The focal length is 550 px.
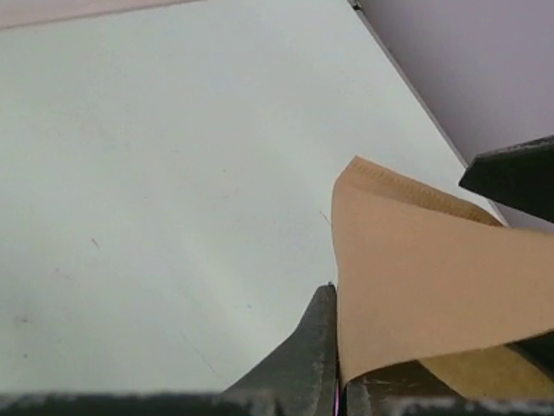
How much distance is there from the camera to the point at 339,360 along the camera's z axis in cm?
9.6

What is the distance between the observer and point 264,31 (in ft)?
2.342

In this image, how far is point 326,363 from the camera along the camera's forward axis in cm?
9.4

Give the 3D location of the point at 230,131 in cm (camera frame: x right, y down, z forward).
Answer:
(-4.9, -8.3, 62.3)

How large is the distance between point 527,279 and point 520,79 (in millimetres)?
668

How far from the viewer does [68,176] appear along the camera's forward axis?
53.1cm

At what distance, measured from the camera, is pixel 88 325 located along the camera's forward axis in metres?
0.477

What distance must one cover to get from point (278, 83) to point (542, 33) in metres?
0.340

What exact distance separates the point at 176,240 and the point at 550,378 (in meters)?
0.434

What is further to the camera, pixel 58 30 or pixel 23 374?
pixel 58 30

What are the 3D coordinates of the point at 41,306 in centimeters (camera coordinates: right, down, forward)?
(-19.0, 8.1, 47.2)

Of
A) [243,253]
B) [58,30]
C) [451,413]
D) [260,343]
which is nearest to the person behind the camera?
[451,413]

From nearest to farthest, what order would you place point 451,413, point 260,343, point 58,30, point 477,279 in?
point 451,413 → point 477,279 → point 260,343 → point 58,30

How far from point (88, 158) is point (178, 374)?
21.9 cm

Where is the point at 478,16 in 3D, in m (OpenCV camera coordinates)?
(0.274, -0.261, 0.731)

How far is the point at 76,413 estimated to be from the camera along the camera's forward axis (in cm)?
3.5

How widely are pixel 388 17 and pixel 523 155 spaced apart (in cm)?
73.5

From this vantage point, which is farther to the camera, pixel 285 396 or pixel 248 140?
pixel 248 140

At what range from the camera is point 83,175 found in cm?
53.8

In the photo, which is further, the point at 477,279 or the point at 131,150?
the point at 131,150

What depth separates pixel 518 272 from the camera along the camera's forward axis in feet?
0.423

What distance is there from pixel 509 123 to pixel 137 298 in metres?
0.547

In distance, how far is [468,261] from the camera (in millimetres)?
137
